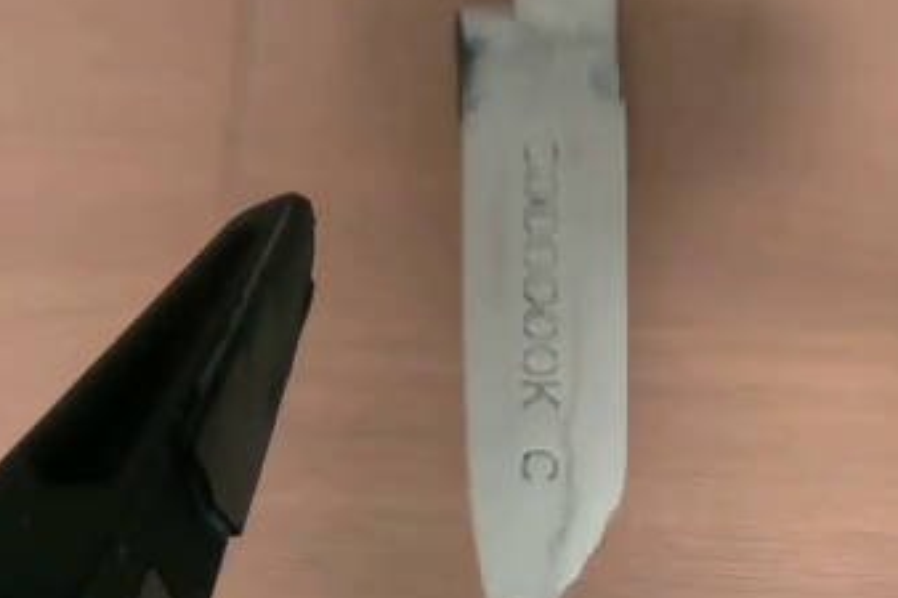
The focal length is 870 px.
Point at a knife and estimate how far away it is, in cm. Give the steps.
Pixel: (538, 46)
Edges: (462, 202), (624, 203)
Span in the image = sqrt((624 - 462)**2 + (203 - 202)**2) = 162 px
Actual span ~ 4.3 cm
Distance from the camera = focal length * actual span / span in the image = 870 * 4.3 / 162 = 23.1 cm
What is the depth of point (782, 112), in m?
0.244
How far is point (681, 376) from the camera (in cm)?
23.2
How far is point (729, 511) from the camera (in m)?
0.226
